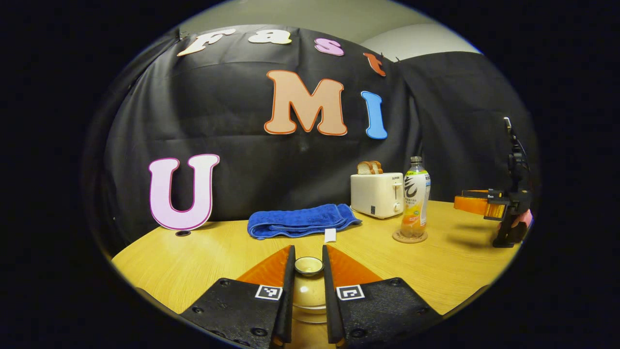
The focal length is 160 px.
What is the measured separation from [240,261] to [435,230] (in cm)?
49.1

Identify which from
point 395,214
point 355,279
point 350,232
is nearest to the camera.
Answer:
point 355,279

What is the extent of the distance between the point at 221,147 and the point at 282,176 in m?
0.268

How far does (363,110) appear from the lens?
25.93 inches

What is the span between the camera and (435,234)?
0.922 ft

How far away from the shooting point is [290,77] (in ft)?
1.741

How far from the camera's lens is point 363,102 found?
0.655 m

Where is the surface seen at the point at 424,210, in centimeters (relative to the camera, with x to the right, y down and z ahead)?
(25.0, 8.6, 27.0)

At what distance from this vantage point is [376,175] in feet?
1.598

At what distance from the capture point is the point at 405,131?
2.297 ft

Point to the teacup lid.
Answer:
(308, 265)

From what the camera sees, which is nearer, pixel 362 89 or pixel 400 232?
pixel 400 232

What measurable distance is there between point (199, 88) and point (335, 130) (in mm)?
618

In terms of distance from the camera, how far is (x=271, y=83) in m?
0.516

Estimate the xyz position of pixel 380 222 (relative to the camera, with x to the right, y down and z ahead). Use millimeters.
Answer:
(227, 171, 452)

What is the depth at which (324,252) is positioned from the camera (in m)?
0.137

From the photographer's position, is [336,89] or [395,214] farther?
[336,89]

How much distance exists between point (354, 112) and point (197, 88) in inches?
28.04
